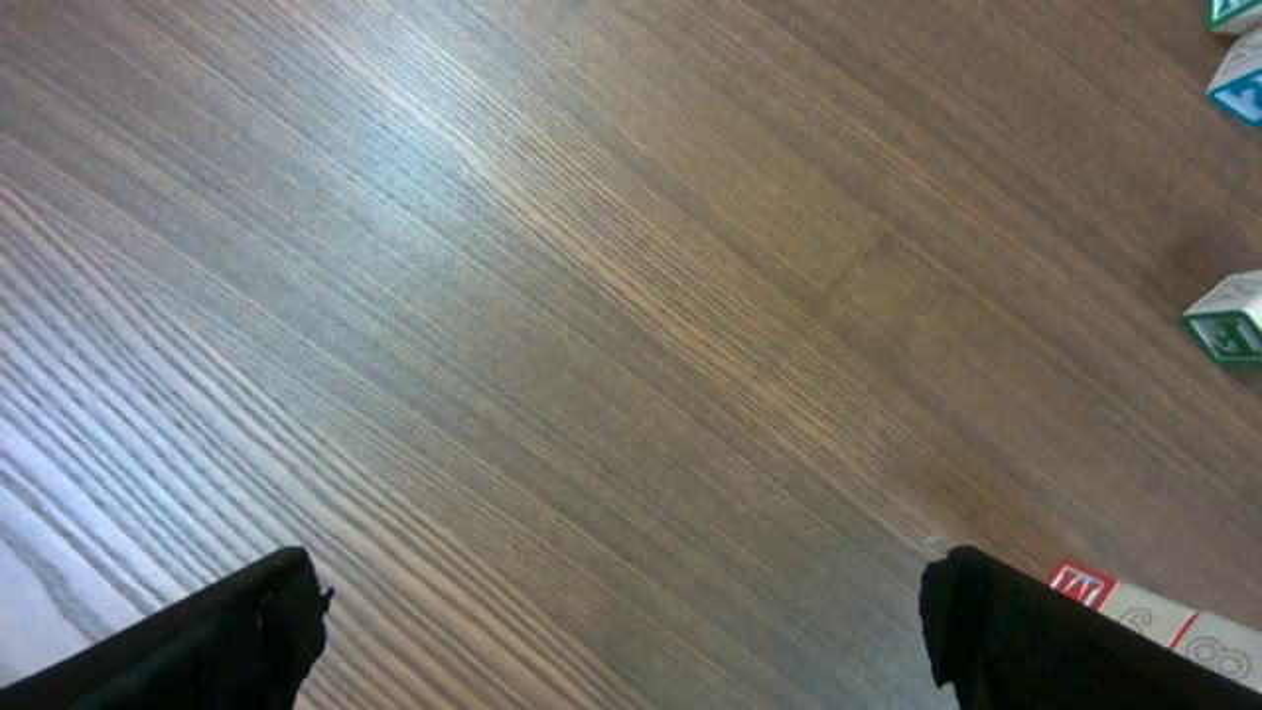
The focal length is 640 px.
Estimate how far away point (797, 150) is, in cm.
28.2
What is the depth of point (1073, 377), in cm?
28.8
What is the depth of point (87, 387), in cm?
25.7
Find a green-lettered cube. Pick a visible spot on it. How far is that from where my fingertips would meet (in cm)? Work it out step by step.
Where the fingertips would meet: pixel (629, 582), depth ≈ 9.5 cm
Green-lettered cube: pixel (1225, 316), depth ≈ 27.1 cm
Ahead = object depth - fingertip depth = 27.1 - 9.5 = 17.6 cm
Right of the fingertips ≈ 25.4 cm
Down from the fingertips ≈ -5.1 cm
Distance = √(ahead² + right² + down²) = √(17.6² + 25.4² + (-5.1)²) = 31.3 cm
